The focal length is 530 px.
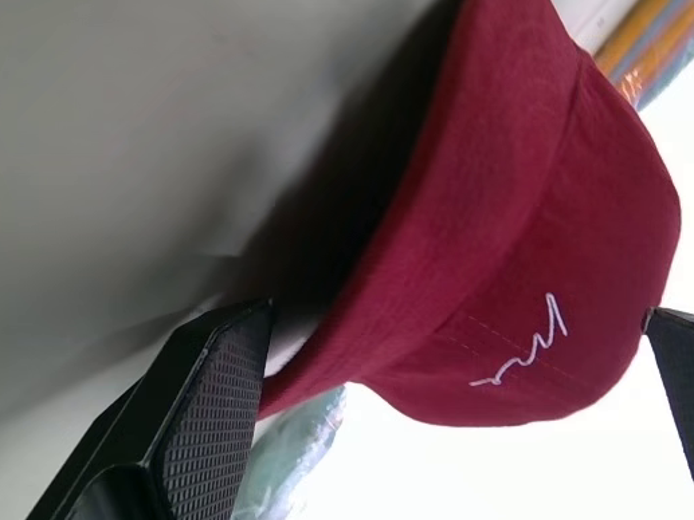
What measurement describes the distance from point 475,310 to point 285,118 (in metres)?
0.088

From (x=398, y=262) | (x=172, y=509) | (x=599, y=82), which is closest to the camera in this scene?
(x=172, y=509)

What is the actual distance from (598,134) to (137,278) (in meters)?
0.124

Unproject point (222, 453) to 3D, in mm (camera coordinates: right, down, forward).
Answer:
(-18, 27, 74)

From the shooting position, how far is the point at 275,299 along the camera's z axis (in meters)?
0.106

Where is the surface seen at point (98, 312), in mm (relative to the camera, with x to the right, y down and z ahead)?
(-38, 8, 82)

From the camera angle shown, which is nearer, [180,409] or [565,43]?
[180,409]

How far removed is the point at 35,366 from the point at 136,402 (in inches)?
1.01

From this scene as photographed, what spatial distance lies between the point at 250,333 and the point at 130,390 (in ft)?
0.065

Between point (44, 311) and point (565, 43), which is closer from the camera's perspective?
point (44, 311)

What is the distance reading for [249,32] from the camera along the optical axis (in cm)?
6.7

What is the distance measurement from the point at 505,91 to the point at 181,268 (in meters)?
0.062

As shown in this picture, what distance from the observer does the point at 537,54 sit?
0.317 feet

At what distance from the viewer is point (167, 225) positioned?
79 mm

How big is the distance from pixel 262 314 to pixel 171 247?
0.058ft

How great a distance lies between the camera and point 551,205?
5.69 inches

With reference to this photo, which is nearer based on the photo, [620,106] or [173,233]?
[173,233]

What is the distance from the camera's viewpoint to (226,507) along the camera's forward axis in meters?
0.077

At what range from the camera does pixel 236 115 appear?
0.075 m

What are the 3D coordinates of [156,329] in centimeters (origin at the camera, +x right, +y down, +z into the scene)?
(-3.4, 1.2, 9.5)

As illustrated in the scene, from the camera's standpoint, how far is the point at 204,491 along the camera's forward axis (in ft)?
0.226

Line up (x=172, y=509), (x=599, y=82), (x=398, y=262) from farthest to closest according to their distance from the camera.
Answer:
1. (x=599, y=82)
2. (x=398, y=262)
3. (x=172, y=509)

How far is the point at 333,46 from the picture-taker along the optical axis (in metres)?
0.079
